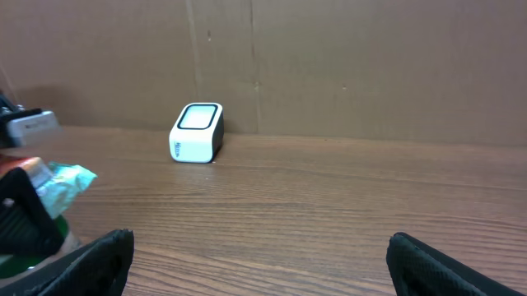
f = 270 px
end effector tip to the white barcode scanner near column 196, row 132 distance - 440 mm
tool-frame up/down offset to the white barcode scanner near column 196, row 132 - 117 mm down
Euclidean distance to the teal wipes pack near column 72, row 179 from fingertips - 231 mm
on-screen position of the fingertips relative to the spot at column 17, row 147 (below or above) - below
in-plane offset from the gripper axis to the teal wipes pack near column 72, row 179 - 176 mm left, 58 mm down
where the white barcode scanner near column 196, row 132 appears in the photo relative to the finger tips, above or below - above
